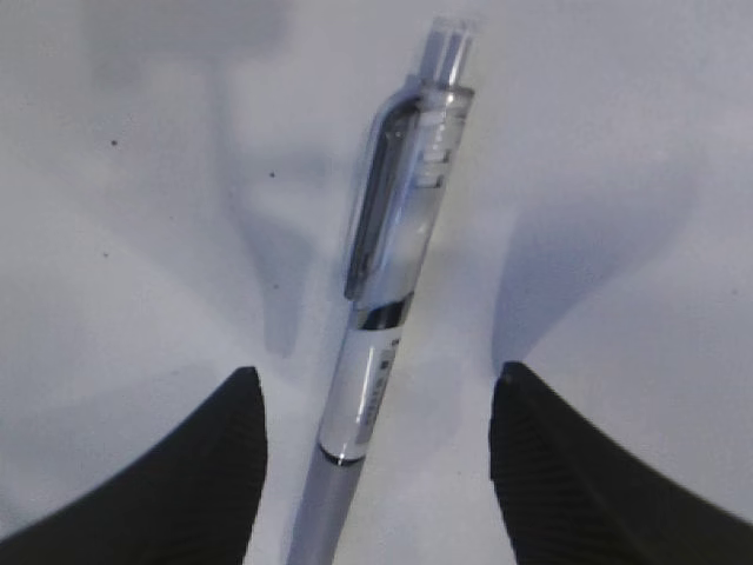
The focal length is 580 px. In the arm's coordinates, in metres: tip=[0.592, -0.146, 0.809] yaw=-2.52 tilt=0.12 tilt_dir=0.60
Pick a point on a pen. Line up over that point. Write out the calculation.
Pen: pixel (394, 284)
Spot straight below the gripper: (374, 370)
Offset right in the image ≈ 0.003 m
Offset up in the image ≈ 0.020 m
Image right, in the arm's axes = (cos(yaw), sin(yaw)) = (cos(-2.52), sin(-2.52)) = (-0.813, -0.582)
Image up, in the arm's axes = (-sin(yaw), cos(yaw)) = (0.582, -0.813)
Move = offset right × image right + offset up × image up = 0.003 × (-0.813, -0.582) + 0.020 × (0.582, -0.813) = (0.009, -0.018) m
Goal = tip + move = (0.592, -0.146) + (0.009, -0.018) = (0.601, -0.164) m
Distance to move = √(0.009² + (-0.018)²) = 0.02012 m
Lined up to begin with (within 0.02 m)? 0.02012 ≥ 0.02, so no
